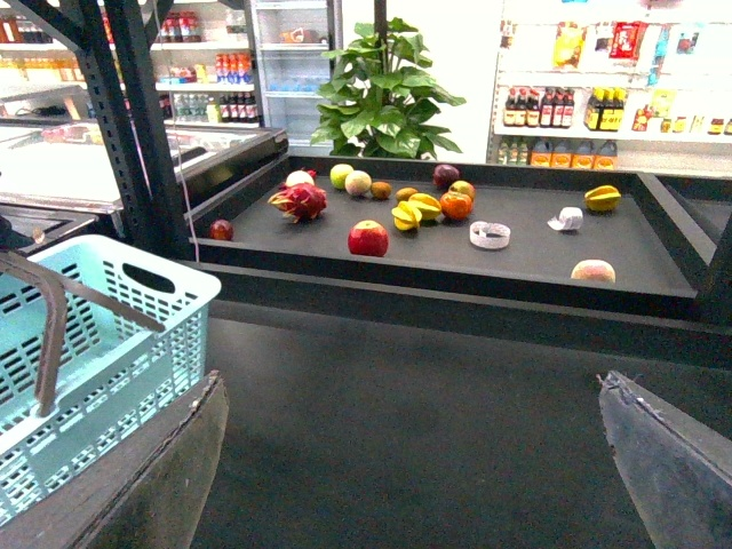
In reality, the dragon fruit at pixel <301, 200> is 0.114 m wide.
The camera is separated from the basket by 0.442 m.
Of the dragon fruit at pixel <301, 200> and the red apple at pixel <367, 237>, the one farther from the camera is the dragon fruit.
